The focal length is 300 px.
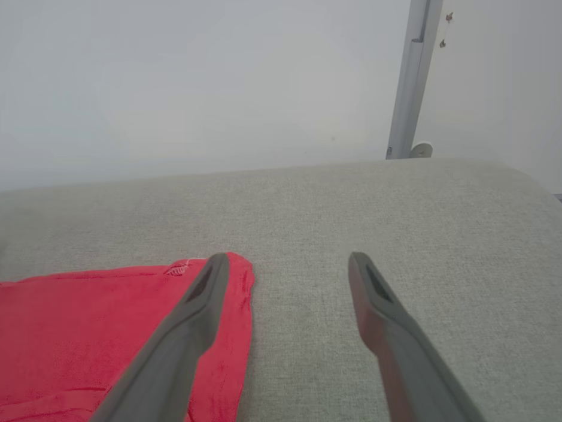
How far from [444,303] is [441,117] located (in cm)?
47.6

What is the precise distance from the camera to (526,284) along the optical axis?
23.9 centimetres

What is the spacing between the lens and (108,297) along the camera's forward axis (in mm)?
253

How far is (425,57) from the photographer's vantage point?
501mm

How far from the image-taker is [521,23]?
1.570 ft

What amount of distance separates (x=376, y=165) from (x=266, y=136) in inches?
9.48

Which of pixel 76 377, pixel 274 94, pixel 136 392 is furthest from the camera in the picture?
pixel 274 94

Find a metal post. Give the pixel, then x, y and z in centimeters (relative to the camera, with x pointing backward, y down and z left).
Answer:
(415,72), at (-51.4, -24.4, -23.8)

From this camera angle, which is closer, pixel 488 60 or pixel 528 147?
pixel 488 60

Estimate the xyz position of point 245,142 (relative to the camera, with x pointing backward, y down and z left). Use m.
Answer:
(-0.564, -0.130, 0.068)

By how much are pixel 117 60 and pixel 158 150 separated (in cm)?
16.3

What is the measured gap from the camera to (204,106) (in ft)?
1.685

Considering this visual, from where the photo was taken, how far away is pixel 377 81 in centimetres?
50.4

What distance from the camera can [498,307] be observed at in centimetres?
22.5

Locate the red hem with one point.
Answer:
[222, 331]

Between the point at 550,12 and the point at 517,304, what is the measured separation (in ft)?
1.804

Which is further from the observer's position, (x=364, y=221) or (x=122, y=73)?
(x=122, y=73)

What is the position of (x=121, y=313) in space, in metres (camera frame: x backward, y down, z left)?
(-0.240, 0.084, 0.130)

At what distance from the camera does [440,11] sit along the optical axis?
459 mm
